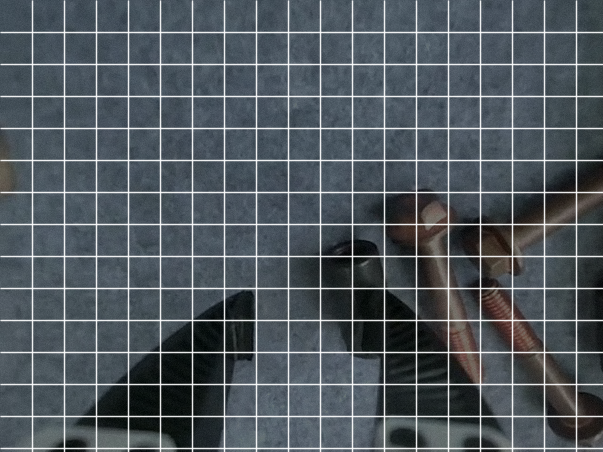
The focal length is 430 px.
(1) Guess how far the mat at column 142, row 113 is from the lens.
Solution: 13 cm
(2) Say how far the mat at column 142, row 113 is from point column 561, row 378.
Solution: 17 cm
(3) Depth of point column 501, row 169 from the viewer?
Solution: 15 cm
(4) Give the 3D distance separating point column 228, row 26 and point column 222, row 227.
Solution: 6 cm
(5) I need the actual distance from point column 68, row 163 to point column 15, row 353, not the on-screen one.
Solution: 7 cm
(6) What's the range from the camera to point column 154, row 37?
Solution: 12 cm
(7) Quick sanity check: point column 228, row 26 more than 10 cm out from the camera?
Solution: yes
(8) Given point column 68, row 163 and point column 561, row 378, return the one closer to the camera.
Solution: point column 68, row 163
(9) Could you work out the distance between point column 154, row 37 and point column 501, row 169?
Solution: 12 cm
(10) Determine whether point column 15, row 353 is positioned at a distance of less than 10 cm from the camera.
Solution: no
